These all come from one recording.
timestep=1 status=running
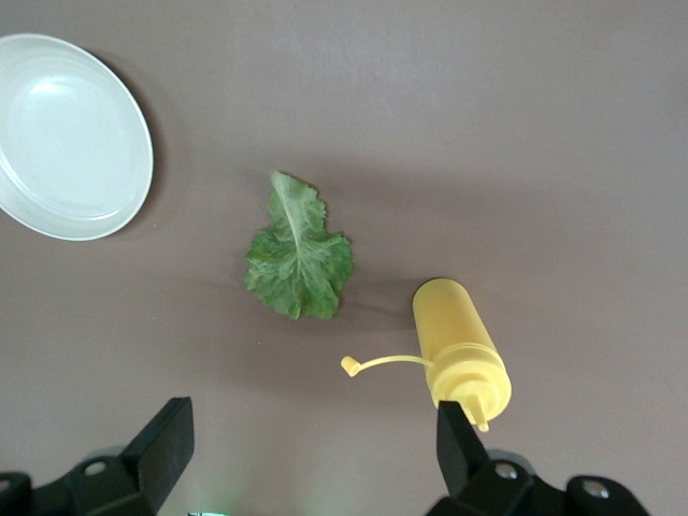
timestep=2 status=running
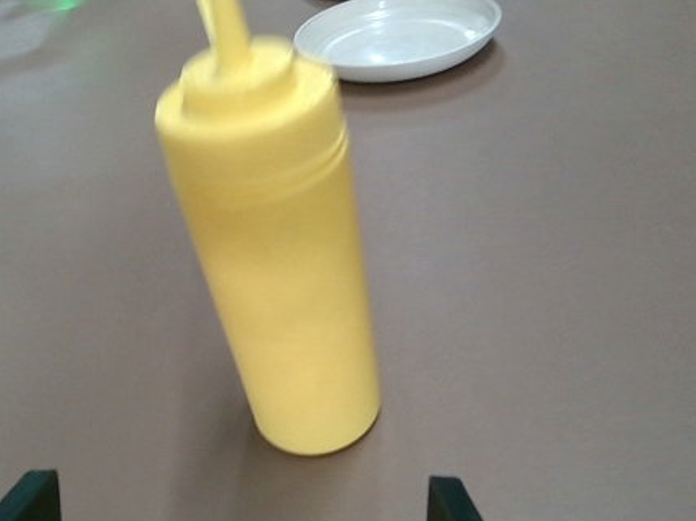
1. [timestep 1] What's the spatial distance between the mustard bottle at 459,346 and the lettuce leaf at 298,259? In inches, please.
Around 7.9 in
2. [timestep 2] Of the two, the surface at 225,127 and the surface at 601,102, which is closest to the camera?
The surface at 225,127
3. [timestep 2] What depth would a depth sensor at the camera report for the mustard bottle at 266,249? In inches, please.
Around 7.9 in
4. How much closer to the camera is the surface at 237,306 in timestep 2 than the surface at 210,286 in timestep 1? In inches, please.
10.6 in
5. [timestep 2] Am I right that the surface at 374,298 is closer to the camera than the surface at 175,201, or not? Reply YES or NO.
YES
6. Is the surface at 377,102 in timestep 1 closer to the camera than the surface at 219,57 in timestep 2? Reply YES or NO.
NO
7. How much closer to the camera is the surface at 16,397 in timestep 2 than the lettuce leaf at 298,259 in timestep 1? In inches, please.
4.8 in
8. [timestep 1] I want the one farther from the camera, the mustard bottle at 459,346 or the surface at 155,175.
The surface at 155,175
